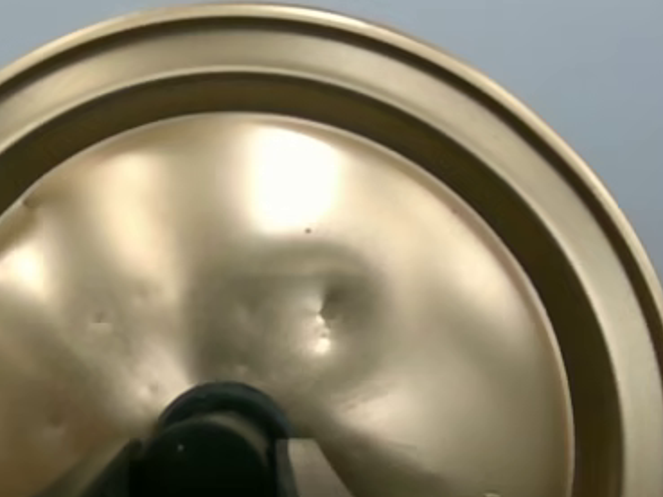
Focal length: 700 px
depth at the point at (182, 230) ... 0.15m
the lid near (417, 313) camera distance ... 0.15m
nearer item, the point at (662, 24) vs the point at (83, 148) ... The point at (83, 148)
sensor-to-point at (376, 219) distance ... 0.15m
camera depth of the point at (512, 262) ... 0.15m
the point at (344, 345) depth value ... 0.14m
depth of the point at (225, 280) ... 0.14m
